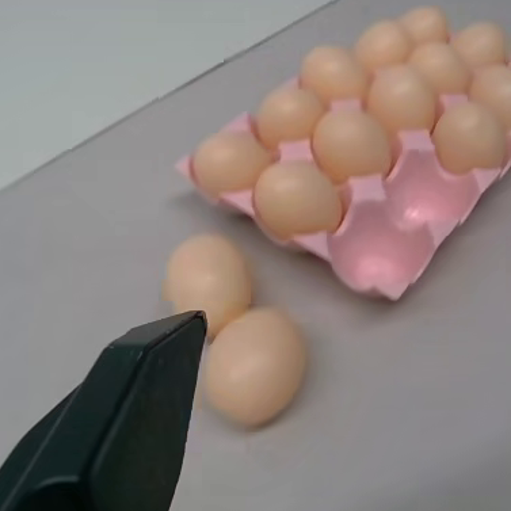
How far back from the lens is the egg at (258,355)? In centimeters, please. 19 cm
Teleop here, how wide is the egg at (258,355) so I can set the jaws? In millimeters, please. 37 mm
